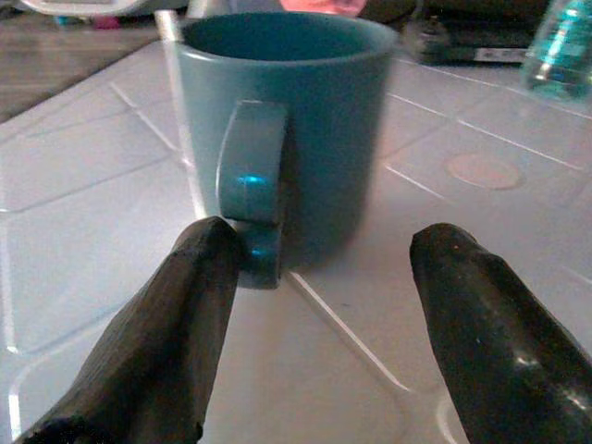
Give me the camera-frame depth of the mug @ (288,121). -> Around 10.2cm.
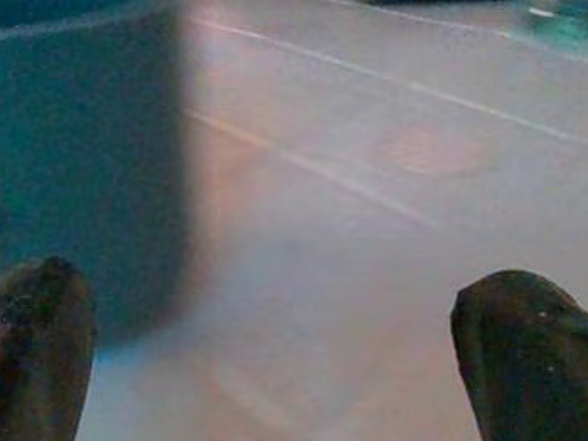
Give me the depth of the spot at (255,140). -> Around 29.8cm.
